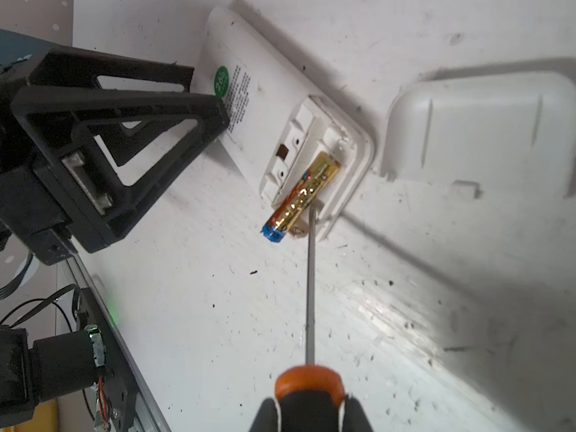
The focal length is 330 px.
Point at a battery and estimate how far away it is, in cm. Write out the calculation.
Location: (303, 192)
Endpoints: (269, 240), (333, 156)
Apparent span = √((333 - 269)² + (240 - 156)²) = 106 px
Physical span ≈ 4.3 cm
Distance = focal length × physical span / apparent span = 330 × 4.3 / 106 = 13.4 cm
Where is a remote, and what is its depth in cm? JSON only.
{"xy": [270, 89], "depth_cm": 14.2}
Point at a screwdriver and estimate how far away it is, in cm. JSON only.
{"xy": [310, 382], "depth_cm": 8.3}
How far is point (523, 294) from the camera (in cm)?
9.5
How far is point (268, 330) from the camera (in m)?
0.179
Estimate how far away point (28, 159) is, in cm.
13.0
